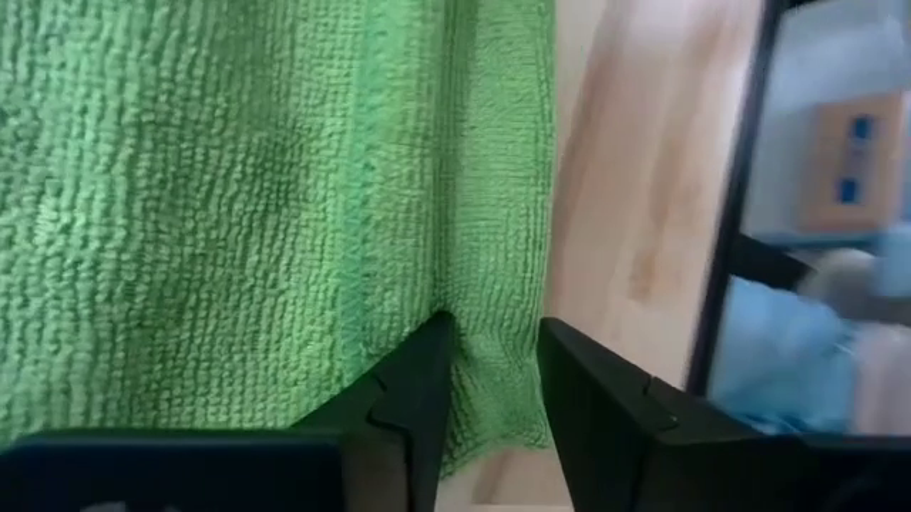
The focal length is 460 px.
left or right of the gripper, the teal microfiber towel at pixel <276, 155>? left
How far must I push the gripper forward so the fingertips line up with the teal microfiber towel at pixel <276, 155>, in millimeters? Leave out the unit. 12
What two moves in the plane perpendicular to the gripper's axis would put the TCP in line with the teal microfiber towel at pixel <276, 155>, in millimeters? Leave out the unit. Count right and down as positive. -53, -42
